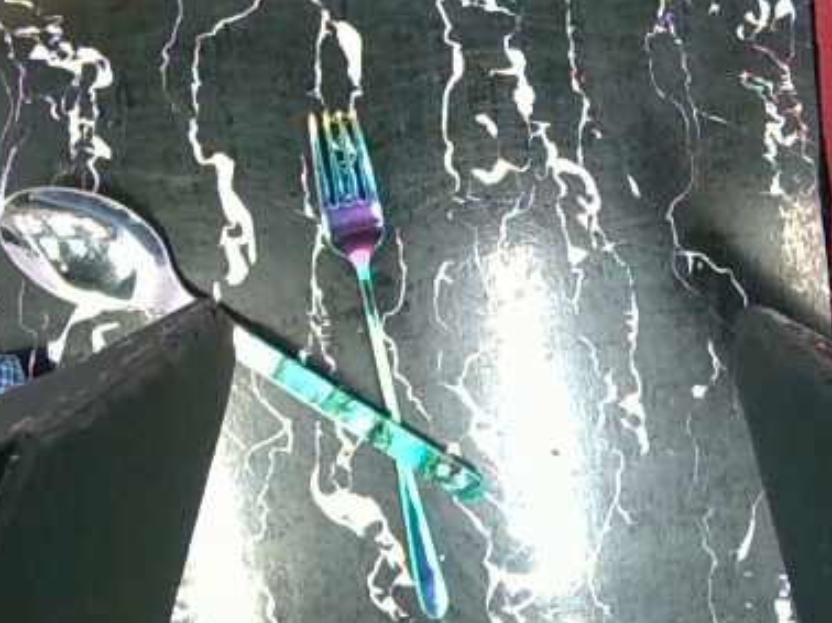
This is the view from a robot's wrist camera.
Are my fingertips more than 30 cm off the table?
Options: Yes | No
No
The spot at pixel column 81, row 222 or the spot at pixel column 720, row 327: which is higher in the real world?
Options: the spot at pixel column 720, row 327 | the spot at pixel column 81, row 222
the spot at pixel column 81, row 222
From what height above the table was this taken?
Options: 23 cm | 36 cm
36 cm
